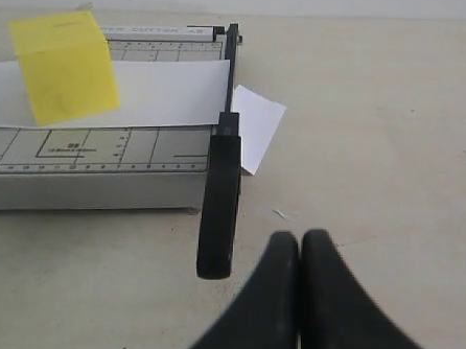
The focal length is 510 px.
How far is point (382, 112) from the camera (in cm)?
49.3
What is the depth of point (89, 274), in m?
0.329
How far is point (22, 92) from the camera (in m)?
0.427
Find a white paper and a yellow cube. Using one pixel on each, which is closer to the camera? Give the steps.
White paper: pixel (163, 94), depth ≈ 43.2 cm
Yellow cube: pixel (64, 54), depth ≈ 36.9 cm
Depths: 36.9 < 43.2
Closer to the camera: yellow cube
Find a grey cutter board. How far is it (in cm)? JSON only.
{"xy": [142, 167], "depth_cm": 35.6}
